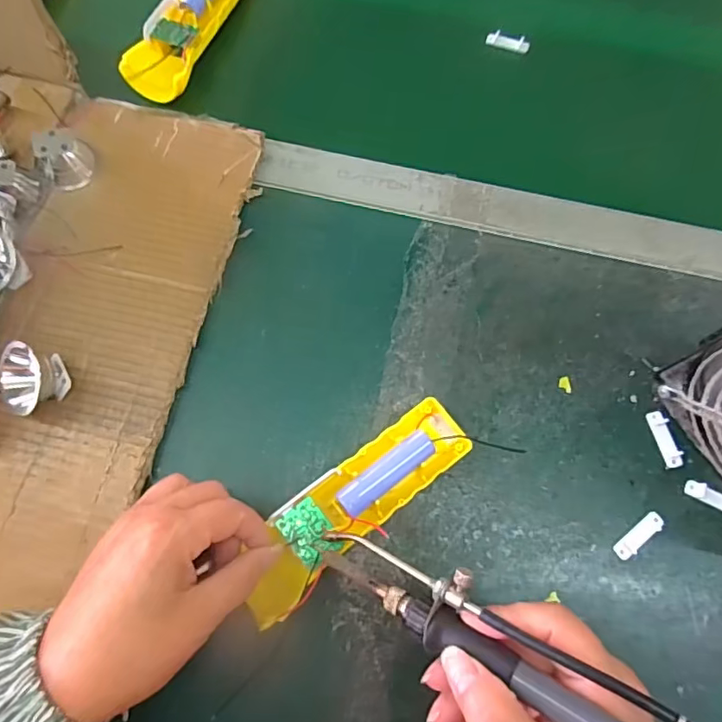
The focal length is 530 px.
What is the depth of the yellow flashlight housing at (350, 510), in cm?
31.2
